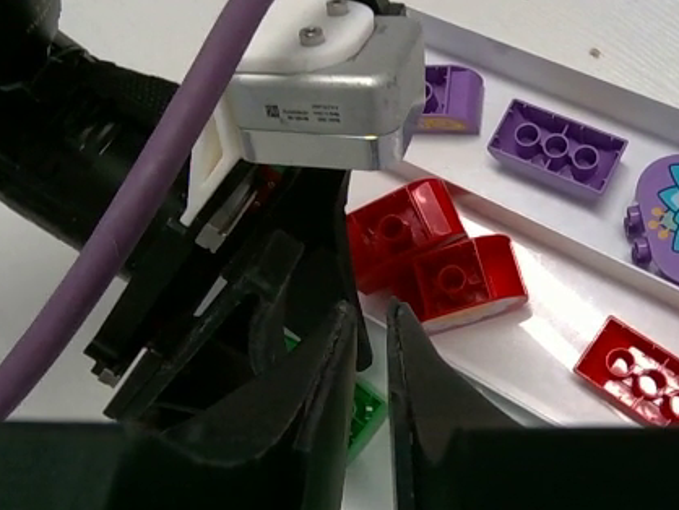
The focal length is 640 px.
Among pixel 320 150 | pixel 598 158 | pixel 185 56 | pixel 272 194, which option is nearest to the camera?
pixel 320 150

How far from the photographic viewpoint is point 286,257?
0.574 ft

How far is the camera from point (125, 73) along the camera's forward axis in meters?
0.210

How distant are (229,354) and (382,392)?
148 mm

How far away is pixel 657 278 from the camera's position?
0.278 m

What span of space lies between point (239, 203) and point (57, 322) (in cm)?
6.7

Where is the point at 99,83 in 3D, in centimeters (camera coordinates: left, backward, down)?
(7.3, -20.0, -5.2)

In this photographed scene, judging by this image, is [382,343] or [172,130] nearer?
[172,130]

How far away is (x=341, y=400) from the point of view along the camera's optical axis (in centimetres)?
12.7

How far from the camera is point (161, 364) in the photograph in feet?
0.651

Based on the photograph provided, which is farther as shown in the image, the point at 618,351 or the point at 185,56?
the point at 185,56

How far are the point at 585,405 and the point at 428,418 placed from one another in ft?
0.817

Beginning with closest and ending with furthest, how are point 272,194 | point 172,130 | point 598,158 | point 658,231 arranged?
point 172,130, point 272,194, point 658,231, point 598,158

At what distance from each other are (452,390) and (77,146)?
149mm

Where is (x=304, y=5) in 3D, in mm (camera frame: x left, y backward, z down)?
(8, -152, -59)

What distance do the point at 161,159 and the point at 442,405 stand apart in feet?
0.225

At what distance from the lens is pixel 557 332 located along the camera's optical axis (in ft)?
1.024

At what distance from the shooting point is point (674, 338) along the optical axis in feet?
0.960

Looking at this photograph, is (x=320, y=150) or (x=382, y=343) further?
(x=382, y=343)

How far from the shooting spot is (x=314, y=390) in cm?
9.5

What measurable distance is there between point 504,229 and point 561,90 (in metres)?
0.083

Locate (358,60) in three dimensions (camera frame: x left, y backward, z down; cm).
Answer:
(-0.4, -13.7, -4.2)

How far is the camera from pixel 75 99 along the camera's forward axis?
0.642 ft
